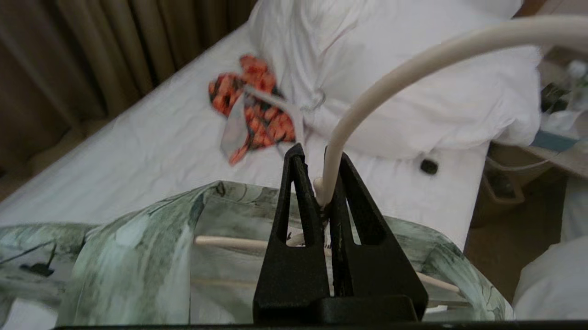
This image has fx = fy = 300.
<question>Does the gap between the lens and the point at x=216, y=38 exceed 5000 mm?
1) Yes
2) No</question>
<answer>2</answer>
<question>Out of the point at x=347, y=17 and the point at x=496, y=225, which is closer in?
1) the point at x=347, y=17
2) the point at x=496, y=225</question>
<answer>1</answer>
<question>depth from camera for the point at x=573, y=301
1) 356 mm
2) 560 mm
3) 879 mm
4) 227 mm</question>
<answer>3</answer>
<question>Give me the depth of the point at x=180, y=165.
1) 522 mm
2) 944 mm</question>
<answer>2</answer>
